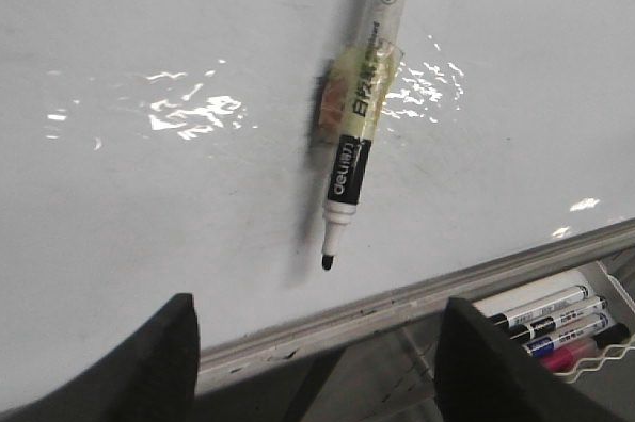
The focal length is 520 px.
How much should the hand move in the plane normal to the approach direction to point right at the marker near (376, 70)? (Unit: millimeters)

right: 24 mm, up: 40 mm

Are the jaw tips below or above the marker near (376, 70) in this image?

below

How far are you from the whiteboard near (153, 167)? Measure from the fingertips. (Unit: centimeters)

11.5 cm

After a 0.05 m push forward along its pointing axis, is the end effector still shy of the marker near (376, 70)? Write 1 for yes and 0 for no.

1

